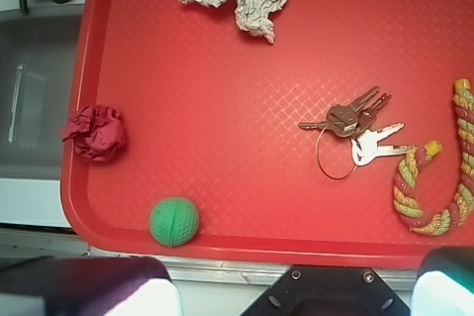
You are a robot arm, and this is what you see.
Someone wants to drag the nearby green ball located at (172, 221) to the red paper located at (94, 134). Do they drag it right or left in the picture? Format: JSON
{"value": "left"}
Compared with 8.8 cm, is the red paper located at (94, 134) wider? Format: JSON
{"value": false}
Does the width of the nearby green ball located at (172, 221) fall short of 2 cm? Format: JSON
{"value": false}
